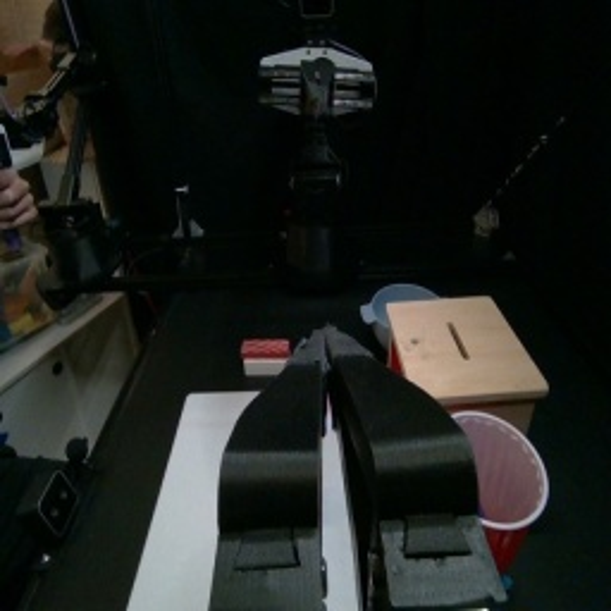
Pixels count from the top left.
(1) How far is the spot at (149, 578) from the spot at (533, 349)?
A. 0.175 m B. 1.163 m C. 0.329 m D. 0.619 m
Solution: D. 0.619 m
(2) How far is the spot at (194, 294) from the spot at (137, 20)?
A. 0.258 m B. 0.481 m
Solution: B. 0.481 m
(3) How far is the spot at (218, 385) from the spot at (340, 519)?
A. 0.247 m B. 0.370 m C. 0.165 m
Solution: A. 0.247 m
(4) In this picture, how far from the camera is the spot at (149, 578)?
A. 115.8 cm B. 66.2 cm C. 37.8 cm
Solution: C. 37.8 cm
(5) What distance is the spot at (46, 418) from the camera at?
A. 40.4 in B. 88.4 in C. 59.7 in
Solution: A. 40.4 in
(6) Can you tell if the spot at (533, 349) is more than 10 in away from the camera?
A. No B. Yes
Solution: B. Yes
